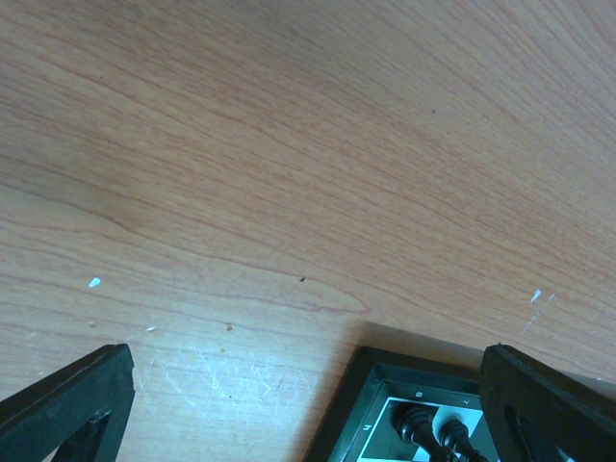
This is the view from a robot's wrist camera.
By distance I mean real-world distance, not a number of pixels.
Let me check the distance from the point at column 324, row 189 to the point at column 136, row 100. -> Best guess: 7.1 cm.
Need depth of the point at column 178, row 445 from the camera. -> Its depth is about 15.5 cm.
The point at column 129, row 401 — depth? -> I'd estimate 9.4 cm.
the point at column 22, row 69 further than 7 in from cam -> No
